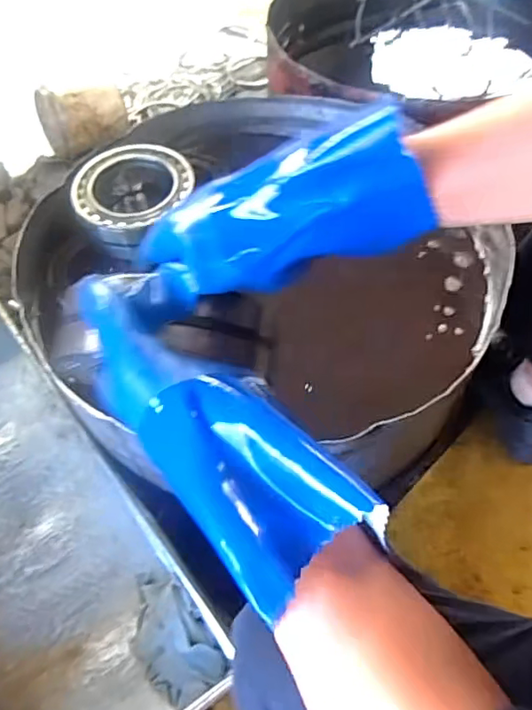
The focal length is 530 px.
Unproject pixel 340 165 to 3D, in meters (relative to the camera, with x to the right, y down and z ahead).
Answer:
(0.038, -0.100, 0.278)

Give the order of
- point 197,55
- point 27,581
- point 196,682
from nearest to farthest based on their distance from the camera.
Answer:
point 196,682
point 27,581
point 197,55

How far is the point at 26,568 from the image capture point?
2.160 feet

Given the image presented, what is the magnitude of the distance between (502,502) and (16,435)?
70.9cm

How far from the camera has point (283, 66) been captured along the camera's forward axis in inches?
31.89

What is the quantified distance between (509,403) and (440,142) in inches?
24.13

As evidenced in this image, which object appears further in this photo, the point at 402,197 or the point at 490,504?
the point at 490,504

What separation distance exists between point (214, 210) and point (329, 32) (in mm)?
950

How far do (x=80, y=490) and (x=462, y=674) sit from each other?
560 mm

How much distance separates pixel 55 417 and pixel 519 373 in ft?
2.215

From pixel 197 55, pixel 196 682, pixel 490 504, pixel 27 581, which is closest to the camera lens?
pixel 196 682

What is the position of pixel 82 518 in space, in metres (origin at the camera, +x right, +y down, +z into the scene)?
(-0.239, 0.211, 0.684)

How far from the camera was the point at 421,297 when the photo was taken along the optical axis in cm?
64.8

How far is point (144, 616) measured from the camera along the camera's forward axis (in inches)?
24.12

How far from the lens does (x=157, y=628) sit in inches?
23.16

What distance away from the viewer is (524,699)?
29.3cm

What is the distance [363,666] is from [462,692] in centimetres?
4.6

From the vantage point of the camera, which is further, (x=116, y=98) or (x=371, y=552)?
(x=116, y=98)

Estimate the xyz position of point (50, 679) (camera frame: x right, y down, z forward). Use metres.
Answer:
(-0.242, 0.362, 0.598)

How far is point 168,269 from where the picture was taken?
0.315 m

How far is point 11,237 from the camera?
1.075 meters

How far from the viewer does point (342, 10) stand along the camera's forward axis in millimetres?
1037

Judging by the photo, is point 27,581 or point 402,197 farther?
point 27,581
